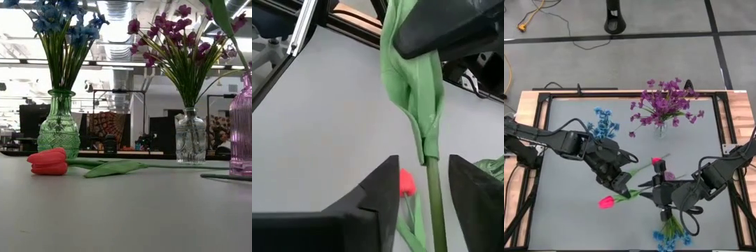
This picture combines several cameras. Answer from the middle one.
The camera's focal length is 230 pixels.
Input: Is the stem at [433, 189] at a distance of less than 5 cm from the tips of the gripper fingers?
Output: yes
